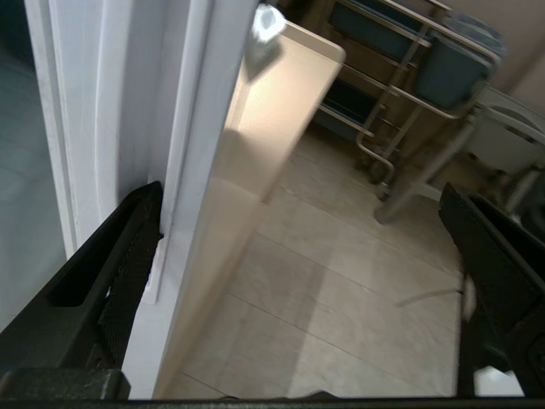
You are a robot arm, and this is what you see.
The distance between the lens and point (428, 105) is 1.6 metres.
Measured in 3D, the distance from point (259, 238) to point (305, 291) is 0.3 metres.
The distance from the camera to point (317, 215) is 1.7 metres.
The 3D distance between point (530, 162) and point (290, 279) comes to 1.1 metres.
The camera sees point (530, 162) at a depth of 1.5 metres.
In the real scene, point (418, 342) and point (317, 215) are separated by 0.7 metres, point to point.
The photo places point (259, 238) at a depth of 1.5 metres.
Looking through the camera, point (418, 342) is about 1.5 metres away.
